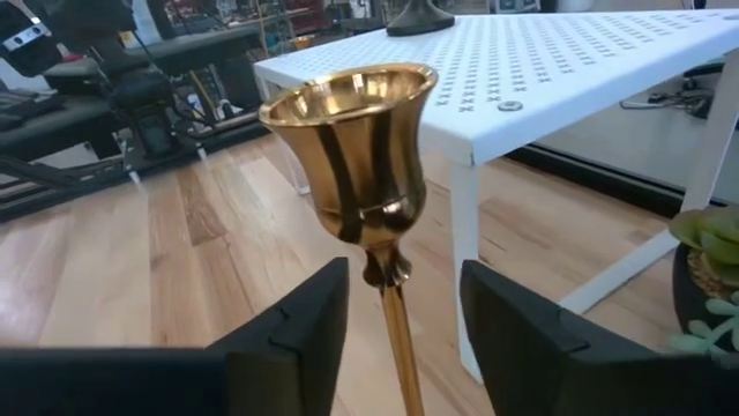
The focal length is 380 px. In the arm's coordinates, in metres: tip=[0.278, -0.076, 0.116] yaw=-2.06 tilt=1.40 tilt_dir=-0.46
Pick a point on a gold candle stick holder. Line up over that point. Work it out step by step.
Gold candle stick holder: at (353, 162)
Going straight down, the gripper lands at: (406, 275)
Error right in the picture ≈ -0.006 m
Error up in the picture ≈ -0.023 m, after correcting for the viewing angle (in raw pixels, the point is above the landing spot)
Picture right, in the arm's axes = (cos(yaw), sin(yaw)) = (cos(-2.06), sin(-2.06)) = (-0.470, -0.883)
Picture up, in the arm's axes = (-sin(yaw), cos(yaw)) = (0.883, -0.470)
Move = error right * picture right + error up * picture up = -0.006 * (-0.470, -0.883) + (-0.023) * (0.883, -0.470) = (-0.017, 0.016) m
Goal = tip + move = (0.278, -0.076) + (-0.017, 0.016) = (0.261, -0.060) m
Length of the move = sqrt((-0.017)^2 + 0.016^2) = 0.023 m
Lined up already (within 0.02 m)? 0.023 >= 0.02, so no
